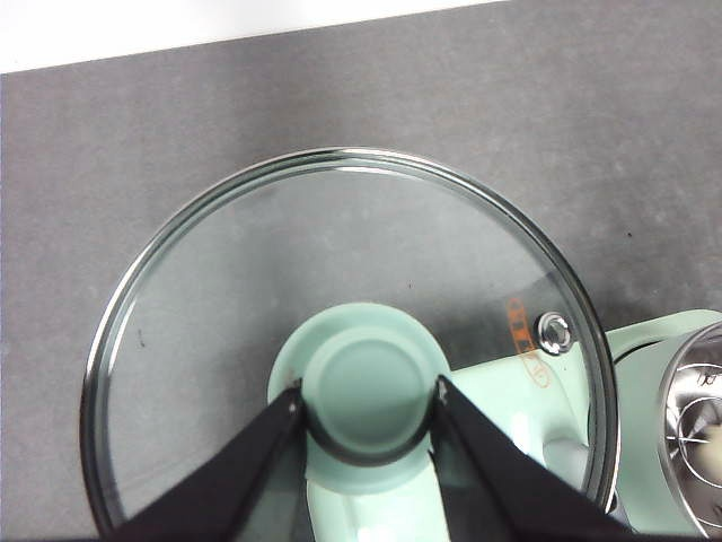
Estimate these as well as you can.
Looking at this photo, what's the depth of point column 9, row 331?
a: 12.9 cm
b: 7.2 cm
c: 41.7 cm
d: 23.2 cm
c
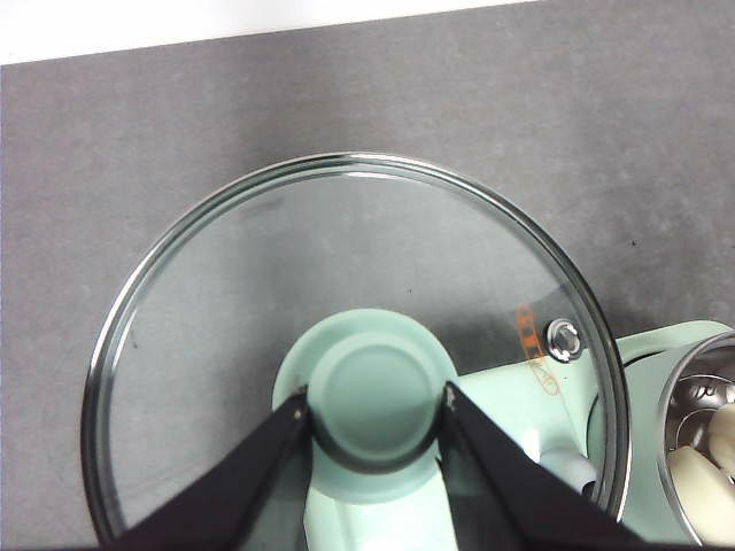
Looking at this photo, what's the depth of point column 264, row 441?
a: 9.3 cm
b: 6.5 cm
a
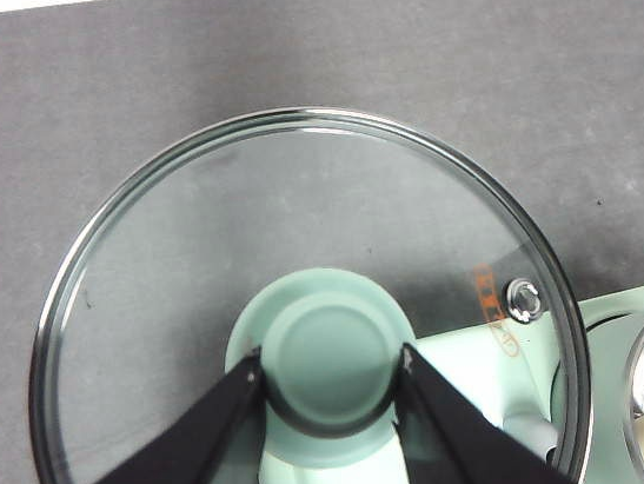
Looking at this photo, what's the depth of point column 604, row 260?
a: 188.4 cm
b: 95.1 cm
c: 48.1 cm
c
